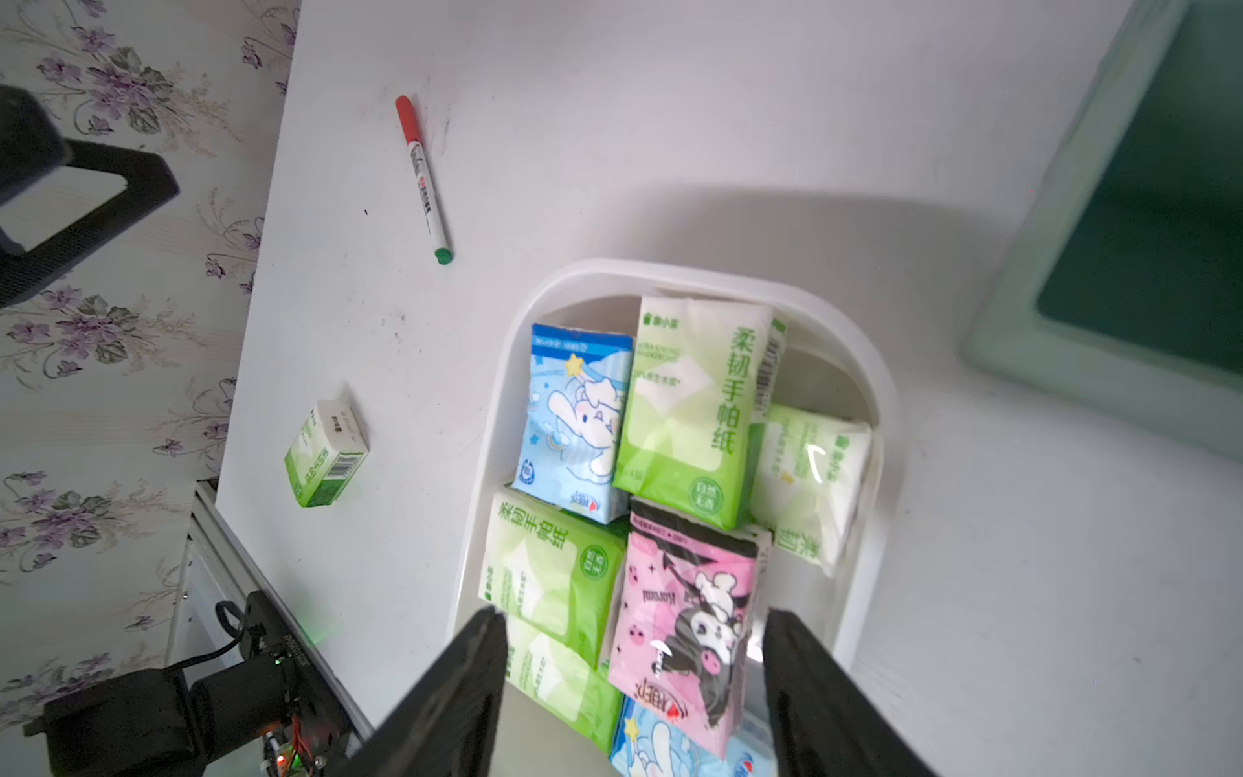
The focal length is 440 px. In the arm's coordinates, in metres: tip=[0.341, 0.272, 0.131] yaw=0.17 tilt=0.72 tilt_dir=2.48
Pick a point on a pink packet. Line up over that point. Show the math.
Pink packet: pixel (687, 607)
Going straight down, the gripper lands at: (716, 555)
Gap right in the picture ≈ -0.010 m
Gap up in the picture ≈ -0.019 m
Picture right, in the arm's axes = (cos(yaw), sin(yaw)) = (cos(0.17), sin(0.17)) = (0.986, 0.169)
Picture up, in the arm's axes = (-sin(yaw), cos(yaw)) = (-0.169, 0.986)
Move = gap right * picture right + gap up * picture up = -0.010 * (0.986, 0.169) + (-0.019) * (-0.169, 0.986) = (-0.007, -0.020) m
New position = tip + move = (0.341, 0.272) + (-0.007, -0.020) = (0.334, 0.252) m
Length of the move = sqrt((-0.007)^2 + (-0.020)^2) = 0.021 m
Lined up before moving (within 0.02 m)? 0.021 >= 0.02, so no
